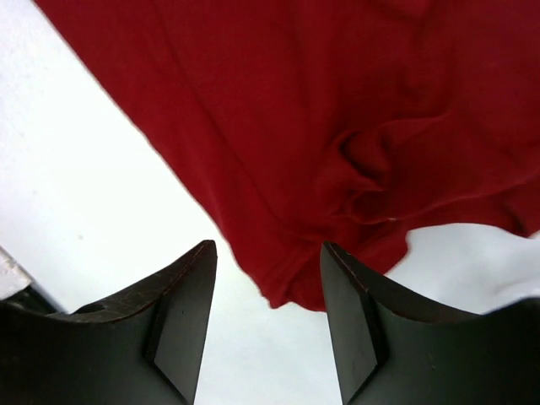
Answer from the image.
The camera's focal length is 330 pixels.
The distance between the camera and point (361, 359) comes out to 8 cm.
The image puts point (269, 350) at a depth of 33 cm.
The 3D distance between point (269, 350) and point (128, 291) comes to 28 cm.
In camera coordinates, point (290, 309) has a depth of 30 cm.
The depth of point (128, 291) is 9 cm.
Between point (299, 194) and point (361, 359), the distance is 15 cm.
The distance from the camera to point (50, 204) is 29 cm.
